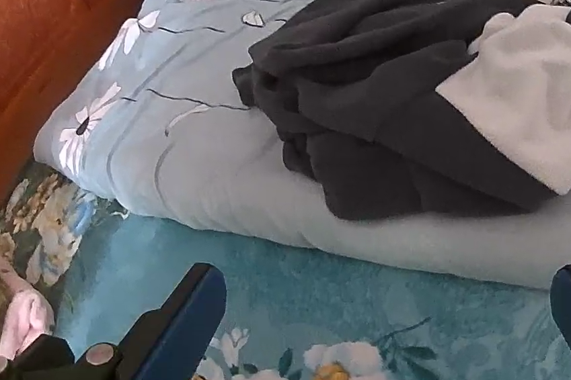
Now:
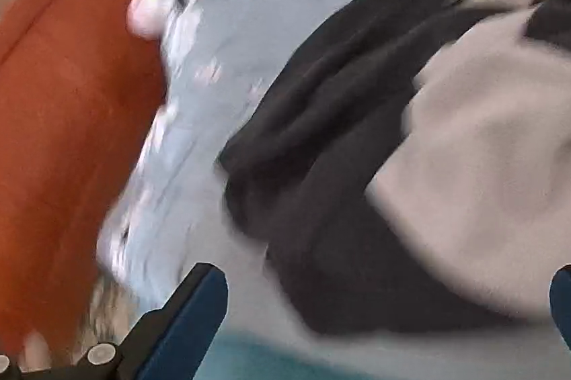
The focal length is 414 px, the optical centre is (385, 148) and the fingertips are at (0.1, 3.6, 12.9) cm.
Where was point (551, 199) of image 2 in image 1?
[569, 124]
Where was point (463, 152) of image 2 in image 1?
[527, 77]
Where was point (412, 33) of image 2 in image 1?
out of view
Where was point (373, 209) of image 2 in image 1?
[448, 103]
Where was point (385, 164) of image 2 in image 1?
[449, 78]
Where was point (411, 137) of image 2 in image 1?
[473, 64]
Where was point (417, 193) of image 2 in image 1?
[481, 98]
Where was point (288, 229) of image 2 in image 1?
[354, 111]
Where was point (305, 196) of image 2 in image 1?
[371, 90]
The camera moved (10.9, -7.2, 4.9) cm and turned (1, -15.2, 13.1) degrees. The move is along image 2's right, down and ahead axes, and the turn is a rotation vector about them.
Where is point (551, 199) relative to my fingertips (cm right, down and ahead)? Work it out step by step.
In image 1: (569, 124)
Lens distortion: too large to triangulate
Depth ≈ 16.4 cm
Right of the camera ≈ 7.0 cm
Down from the camera ≈ 2.1 cm
From the fingertips = (right, down, depth) − fingertips = (7.0, 2.1, 16.4) − (0.1, 3.6, 12.9) = (6.9, -1.5, 3.5) cm
If I closed now, would that point be between the fingertips? no
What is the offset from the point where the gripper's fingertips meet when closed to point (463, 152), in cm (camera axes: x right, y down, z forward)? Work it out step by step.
In image 1: (527, 77)
Lens distortion: small
Without the rotation = (527, 77) rotated by (-1, 15.2, -13.1) degrees = (641, 27)
Disparity in x = 641 − 463 = 178 px
Pixels from centre = 641 − 385 = 256 px
Depth = (focal length × move right − pixels from centre × move ahead) ÷ disparity = (414 × 10.9 − 256 × 4.9) ÷ 178 = (4512.6 − 1254.4) ÷ 178 = 3258.2 ÷ 178 = 18.3 cm
Right of the camera = (x − centre x) × depth ÷ focal length = (463 − 385) × 18.3 ÷ 414 = 3.4 cm
Down from the camera = (y − centre y) × depth ÷ focal length = (152 − 148) × 18.3 ÷ 414 = 0.2 cm
From the fingertips = (right, down, depth) − fingertips = (3.4, 0.2, 18.3) − (0.1, 3.6, 12.9) = (3.3, -3.4, 5.4) cm
If I closed now, would that point be between the fingertips? no
